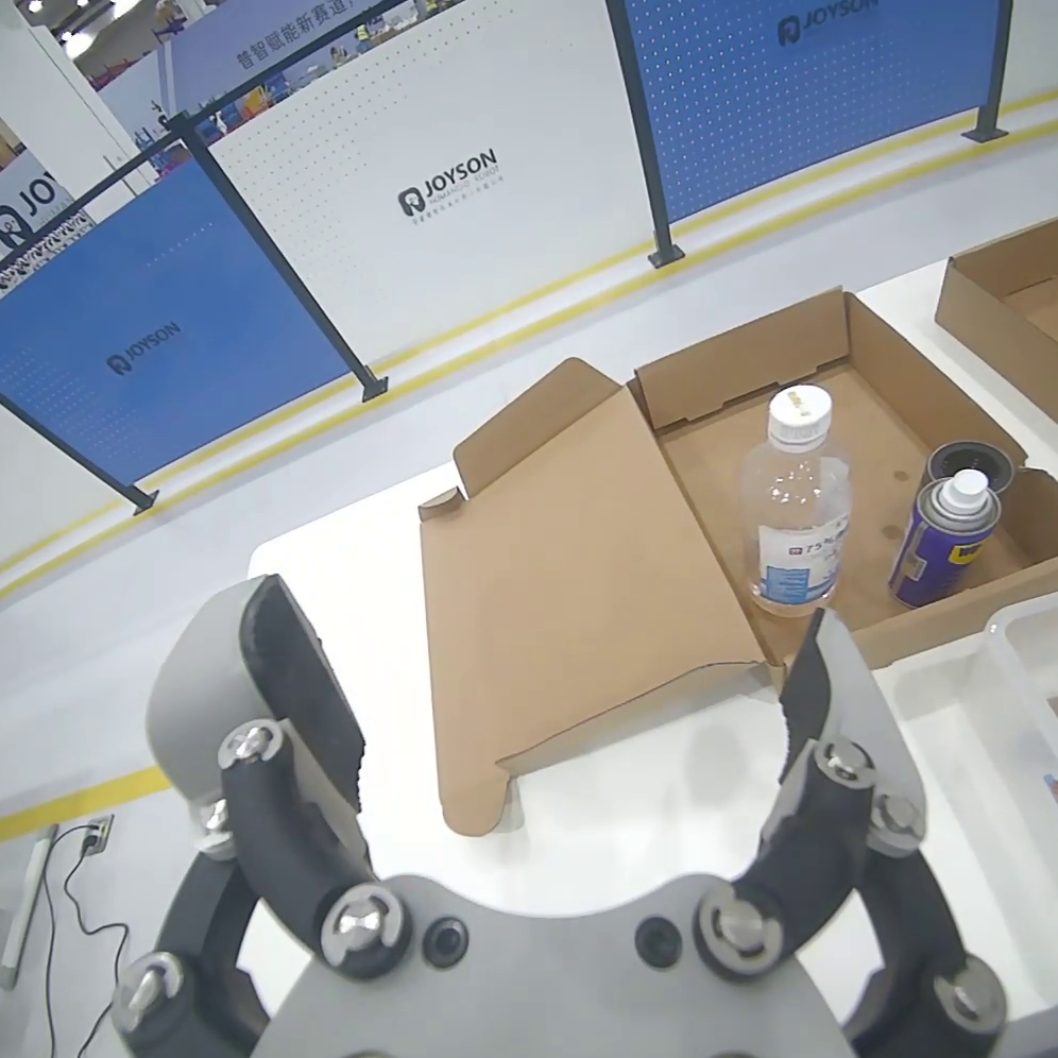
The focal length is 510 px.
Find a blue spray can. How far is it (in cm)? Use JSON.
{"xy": [956, 515], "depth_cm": 28.4}
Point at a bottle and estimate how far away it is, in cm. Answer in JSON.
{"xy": [796, 480], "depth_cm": 27.9}
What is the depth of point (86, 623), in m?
2.231
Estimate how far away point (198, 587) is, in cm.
206.4
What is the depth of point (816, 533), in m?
0.299
